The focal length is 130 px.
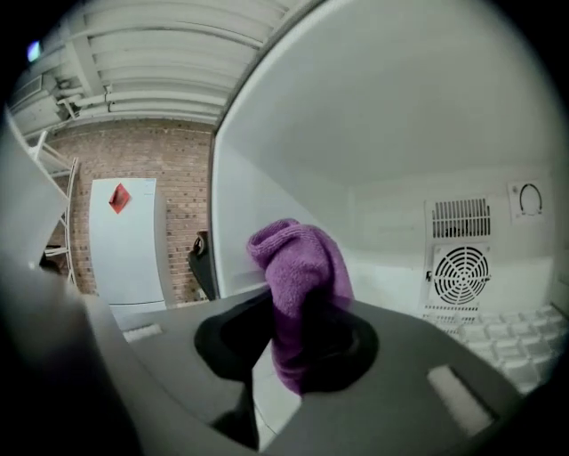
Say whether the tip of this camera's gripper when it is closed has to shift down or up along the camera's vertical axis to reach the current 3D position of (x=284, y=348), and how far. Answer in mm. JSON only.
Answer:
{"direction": "down", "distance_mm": 53}

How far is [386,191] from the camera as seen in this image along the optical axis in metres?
0.168

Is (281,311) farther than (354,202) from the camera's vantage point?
No

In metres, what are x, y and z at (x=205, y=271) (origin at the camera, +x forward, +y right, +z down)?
(0.874, -0.601, 0.328)

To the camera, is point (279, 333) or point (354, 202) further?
point (354, 202)

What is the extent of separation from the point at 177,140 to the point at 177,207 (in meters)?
0.764

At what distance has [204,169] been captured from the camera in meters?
1.282

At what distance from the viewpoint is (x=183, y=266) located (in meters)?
1.168

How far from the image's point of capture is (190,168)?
1.201 m

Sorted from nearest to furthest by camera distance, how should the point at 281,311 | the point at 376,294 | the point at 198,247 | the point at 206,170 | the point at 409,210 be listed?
the point at 281,311, the point at 409,210, the point at 376,294, the point at 198,247, the point at 206,170

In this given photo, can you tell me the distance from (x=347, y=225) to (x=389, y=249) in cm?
7.5

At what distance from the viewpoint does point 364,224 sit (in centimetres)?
19.6

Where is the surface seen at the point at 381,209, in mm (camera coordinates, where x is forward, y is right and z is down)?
(176, 141, -25)

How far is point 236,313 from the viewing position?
0.063 meters

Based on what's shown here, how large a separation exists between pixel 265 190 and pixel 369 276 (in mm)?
202

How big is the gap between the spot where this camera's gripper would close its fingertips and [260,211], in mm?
67

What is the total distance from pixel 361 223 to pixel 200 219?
1.502 meters

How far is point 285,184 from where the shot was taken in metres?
0.125

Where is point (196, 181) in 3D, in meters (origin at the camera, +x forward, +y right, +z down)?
(1.248, -0.975, -0.490)

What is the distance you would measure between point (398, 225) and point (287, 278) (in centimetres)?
17.6

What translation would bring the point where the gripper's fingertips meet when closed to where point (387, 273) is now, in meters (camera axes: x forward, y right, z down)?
(0.063, 0.158, 0.018)

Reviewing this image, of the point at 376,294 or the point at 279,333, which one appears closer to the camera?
the point at 279,333

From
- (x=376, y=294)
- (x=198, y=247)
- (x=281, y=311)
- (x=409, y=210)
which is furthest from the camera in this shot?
(x=198, y=247)

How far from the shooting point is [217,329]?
4.9cm

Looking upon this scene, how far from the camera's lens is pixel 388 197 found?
16.7 cm

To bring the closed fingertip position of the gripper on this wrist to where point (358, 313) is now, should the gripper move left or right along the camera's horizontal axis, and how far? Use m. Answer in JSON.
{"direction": "right", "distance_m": 0.046}

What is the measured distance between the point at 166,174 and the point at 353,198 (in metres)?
1.681
